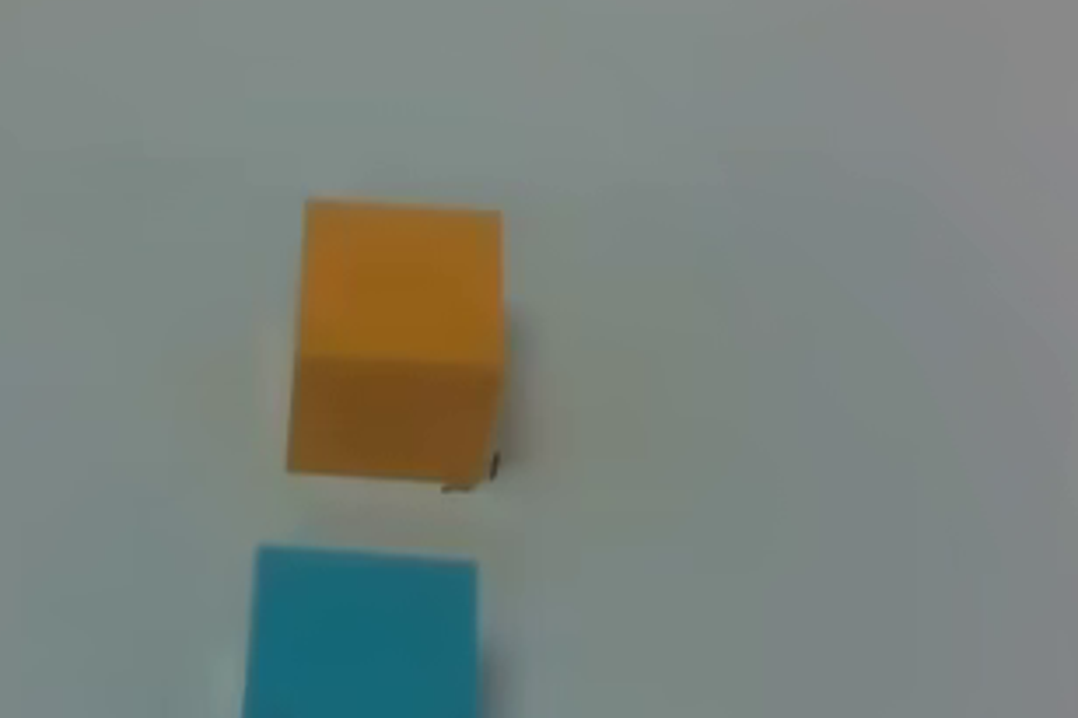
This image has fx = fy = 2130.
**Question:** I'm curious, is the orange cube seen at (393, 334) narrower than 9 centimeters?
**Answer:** yes

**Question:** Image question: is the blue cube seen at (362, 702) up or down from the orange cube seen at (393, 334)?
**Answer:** down

